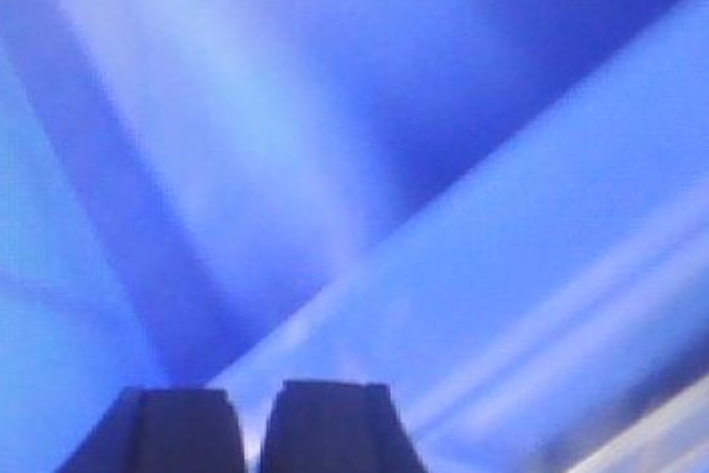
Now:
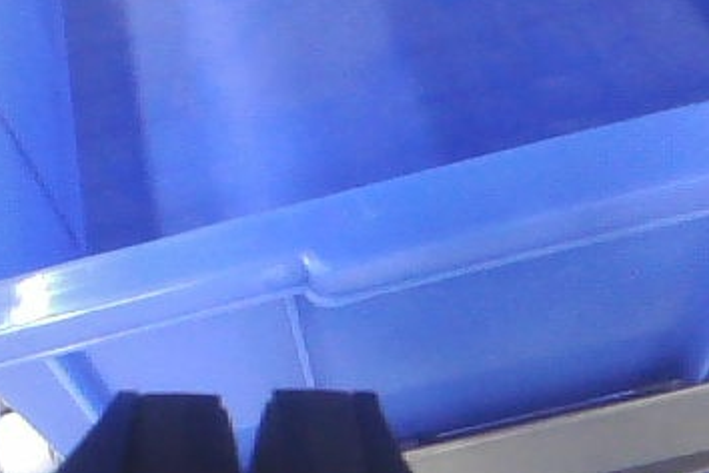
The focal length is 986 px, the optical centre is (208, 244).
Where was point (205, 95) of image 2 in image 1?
[201, 106]
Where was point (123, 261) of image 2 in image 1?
out of view
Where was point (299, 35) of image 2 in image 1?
out of view
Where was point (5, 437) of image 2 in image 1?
out of view
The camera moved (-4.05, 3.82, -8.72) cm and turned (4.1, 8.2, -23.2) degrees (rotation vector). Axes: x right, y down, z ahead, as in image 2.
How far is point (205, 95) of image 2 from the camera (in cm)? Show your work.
Same point in image 1: (201, 106)
Lens distortion: small
With the camera's turn undone = (201, 106) rotated by (-4.1, -8.2, 23.2) degrees = (104, 155)
Shift in x = 104 - 205 = -101 px
Pixels from centre = 104 - 208 = -104 px
Depth = (focal length * move right - pixels from centre * move ahead) / shift = (986 * (-4.05) - (-104) * (-8.72)) / (-101) = (-3993.3 - 906.88) / (-101) = -4900.18 / (-101) = 48.5 cm
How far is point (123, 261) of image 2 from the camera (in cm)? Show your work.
Same point in image 1: out of view, so can't triangulate
Depth by eye ≈ 24.3 cm
